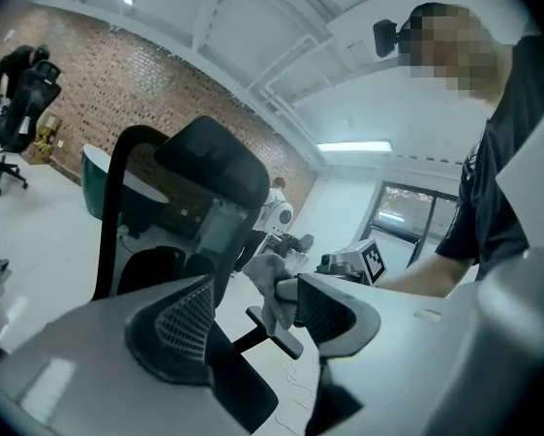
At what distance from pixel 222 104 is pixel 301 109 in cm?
132.2

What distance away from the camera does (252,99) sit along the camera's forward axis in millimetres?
1969

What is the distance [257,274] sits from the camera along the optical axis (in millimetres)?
185

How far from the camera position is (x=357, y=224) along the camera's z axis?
235.7cm

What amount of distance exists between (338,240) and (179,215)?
2.621 m

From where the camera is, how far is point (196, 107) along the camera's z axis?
1666 mm

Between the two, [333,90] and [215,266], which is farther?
[333,90]

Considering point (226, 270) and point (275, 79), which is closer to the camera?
point (226, 270)

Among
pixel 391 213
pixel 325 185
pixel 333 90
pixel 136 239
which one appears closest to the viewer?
pixel 136 239

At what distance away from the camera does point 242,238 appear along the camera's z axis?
0.572 metres

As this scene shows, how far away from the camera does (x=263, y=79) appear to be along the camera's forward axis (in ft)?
5.746

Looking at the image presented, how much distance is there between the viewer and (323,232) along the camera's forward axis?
277.2 cm

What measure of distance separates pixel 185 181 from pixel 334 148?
242.1 centimetres

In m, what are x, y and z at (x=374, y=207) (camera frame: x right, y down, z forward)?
(1.903, -0.161, 2.463)

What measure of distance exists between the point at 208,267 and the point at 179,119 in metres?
2.252

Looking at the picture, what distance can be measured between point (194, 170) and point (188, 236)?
194 millimetres

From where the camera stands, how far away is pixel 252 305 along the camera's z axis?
1.669 metres

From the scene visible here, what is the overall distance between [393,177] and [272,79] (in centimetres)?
259.9

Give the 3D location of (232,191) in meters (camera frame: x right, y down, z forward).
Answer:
(-0.123, -0.084, 0.445)

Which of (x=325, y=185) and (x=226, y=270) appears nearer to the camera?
(x=226, y=270)

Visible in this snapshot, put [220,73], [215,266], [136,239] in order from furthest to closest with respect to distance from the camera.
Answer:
[220,73] → [215,266] → [136,239]

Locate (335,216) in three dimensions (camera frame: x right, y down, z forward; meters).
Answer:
(1.206, -0.017, 2.702)

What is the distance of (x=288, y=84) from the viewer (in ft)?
5.733
